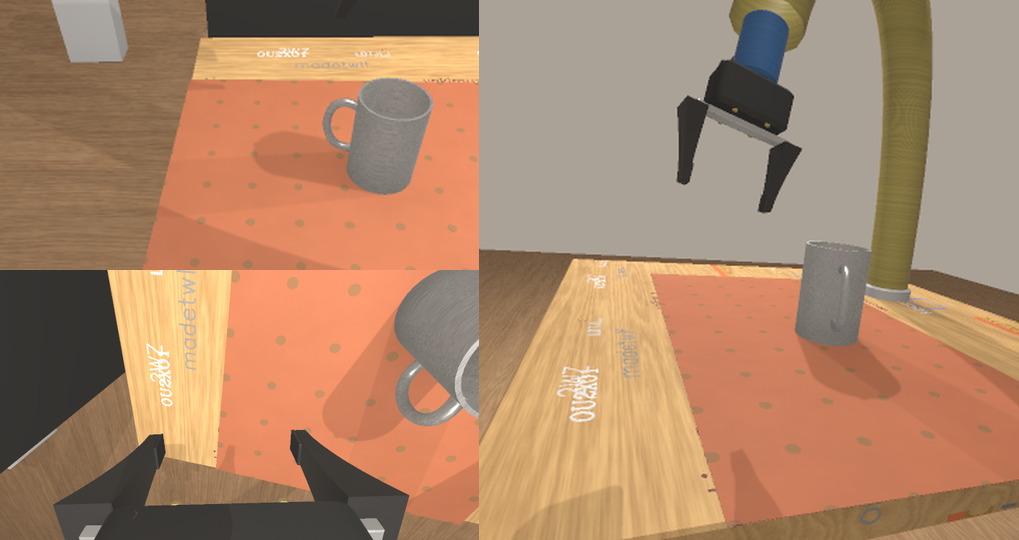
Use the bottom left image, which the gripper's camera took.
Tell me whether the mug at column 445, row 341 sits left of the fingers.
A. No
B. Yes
A. No
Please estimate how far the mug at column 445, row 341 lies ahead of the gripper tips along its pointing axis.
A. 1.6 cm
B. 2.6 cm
B. 2.6 cm
